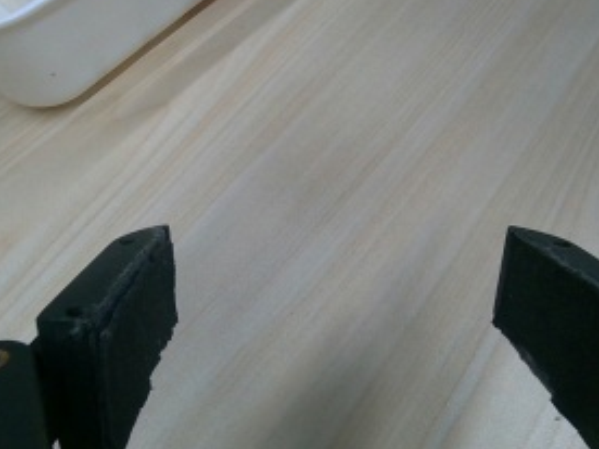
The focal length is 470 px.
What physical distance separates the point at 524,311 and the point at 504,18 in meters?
0.17

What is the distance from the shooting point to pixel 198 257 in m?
0.17

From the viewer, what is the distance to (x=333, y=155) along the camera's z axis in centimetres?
18.4

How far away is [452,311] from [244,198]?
83 mm

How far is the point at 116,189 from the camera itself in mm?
180

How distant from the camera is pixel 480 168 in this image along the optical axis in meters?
0.18

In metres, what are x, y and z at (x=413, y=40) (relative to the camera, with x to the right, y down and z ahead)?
(0.051, -0.082, 0.210)

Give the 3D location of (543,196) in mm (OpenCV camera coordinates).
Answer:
(90, -10, 173)

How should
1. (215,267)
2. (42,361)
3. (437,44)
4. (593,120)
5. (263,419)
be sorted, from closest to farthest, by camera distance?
(42,361)
(263,419)
(215,267)
(593,120)
(437,44)

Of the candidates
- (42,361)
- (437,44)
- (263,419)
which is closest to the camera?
(42,361)

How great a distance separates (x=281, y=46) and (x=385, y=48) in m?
0.05

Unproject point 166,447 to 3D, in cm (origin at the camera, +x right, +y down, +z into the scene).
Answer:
(-4.0, 6.7, 13.9)

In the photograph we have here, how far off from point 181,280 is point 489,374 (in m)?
0.10

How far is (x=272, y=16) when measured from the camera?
0.22 metres

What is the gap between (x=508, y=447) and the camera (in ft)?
0.45

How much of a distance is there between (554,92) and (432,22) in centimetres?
6.1

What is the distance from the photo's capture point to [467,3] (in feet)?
0.72

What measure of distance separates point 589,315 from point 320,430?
9.0 centimetres

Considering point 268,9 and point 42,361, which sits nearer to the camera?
point 42,361

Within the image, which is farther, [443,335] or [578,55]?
[578,55]

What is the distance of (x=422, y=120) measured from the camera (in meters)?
0.19

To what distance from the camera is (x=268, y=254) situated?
0.17 meters

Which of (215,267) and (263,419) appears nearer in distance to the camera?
(263,419)
